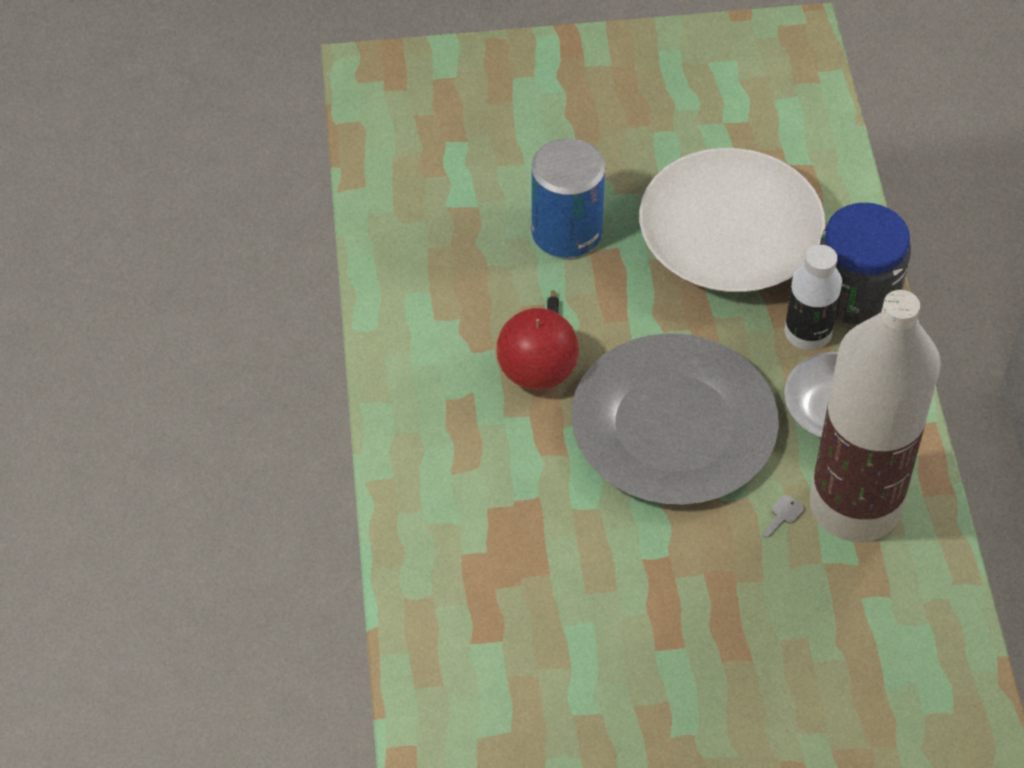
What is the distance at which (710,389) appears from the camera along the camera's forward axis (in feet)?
6.967

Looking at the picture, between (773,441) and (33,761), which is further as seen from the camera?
(33,761)

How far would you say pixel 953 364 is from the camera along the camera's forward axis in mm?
3155

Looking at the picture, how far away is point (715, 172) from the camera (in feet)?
7.430

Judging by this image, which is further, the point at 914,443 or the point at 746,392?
the point at 746,392

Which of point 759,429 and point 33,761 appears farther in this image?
point 33,761

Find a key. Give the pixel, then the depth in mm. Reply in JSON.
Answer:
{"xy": [784, 513], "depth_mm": 2041}

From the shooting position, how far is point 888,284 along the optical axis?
6.953ft

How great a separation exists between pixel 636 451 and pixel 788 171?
0.370 m

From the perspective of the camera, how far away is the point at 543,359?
81.63 inches

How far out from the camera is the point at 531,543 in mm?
2028

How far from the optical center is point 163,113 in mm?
3450

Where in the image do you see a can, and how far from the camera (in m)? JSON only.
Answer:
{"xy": [567, 197], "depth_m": 2.140}

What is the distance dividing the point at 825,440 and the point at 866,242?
25.8 centimetres

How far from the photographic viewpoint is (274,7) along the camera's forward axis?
3585 millimetres

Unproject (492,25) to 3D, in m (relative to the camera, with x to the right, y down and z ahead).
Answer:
(-0.032, -0.592, 3.558)

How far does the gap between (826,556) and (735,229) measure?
39.7cm

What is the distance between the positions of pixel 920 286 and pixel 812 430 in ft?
3.997

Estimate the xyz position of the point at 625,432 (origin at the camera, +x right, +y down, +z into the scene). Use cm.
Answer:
(11.0, 4.7, 209.5)
